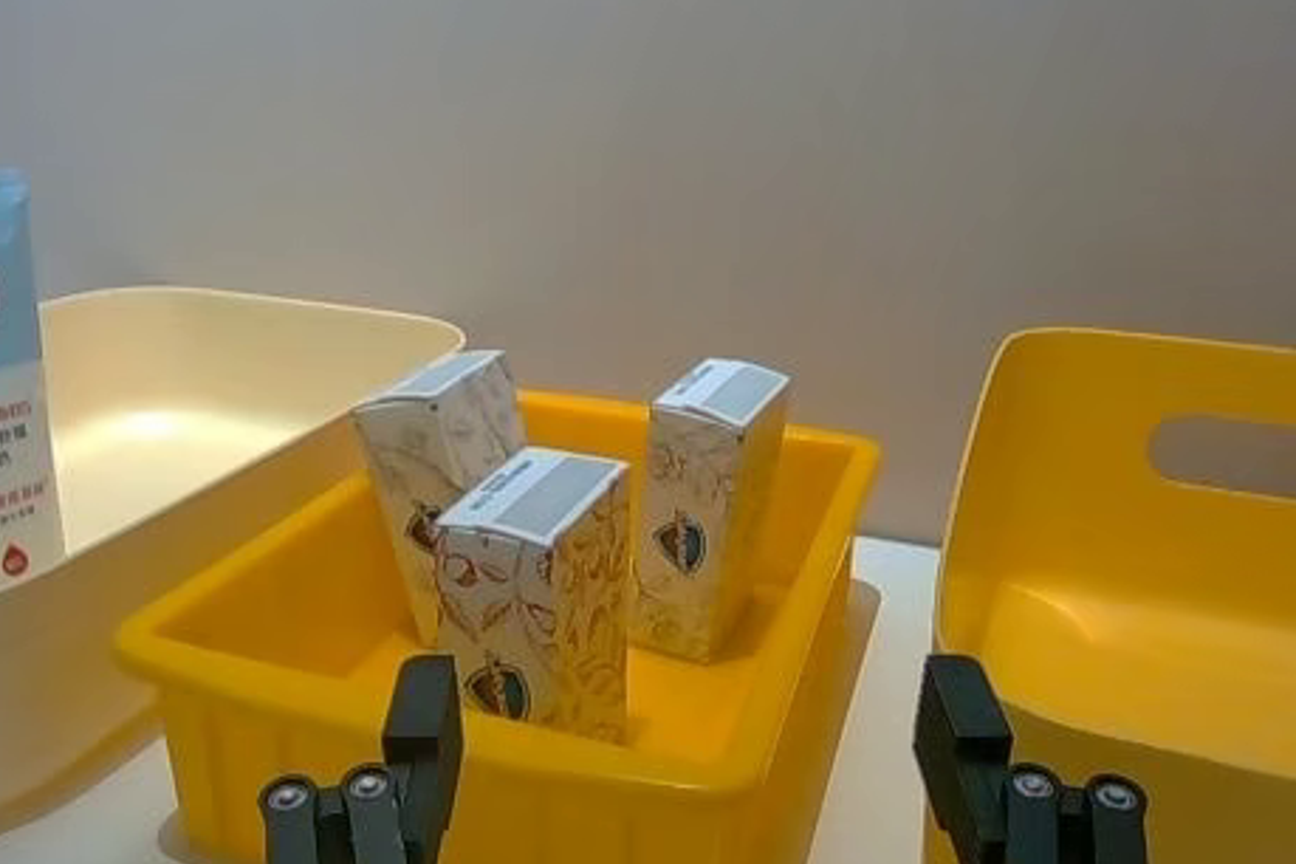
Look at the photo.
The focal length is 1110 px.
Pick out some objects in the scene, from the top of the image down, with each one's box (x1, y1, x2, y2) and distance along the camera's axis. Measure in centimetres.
small patterned box: [353, 350, 525, 647], 38.4 cm
small patterned box: [632, 359, 788, 661], 37.8 cm
small patterned box: [438, 449, 630, 743], 28.6 cm

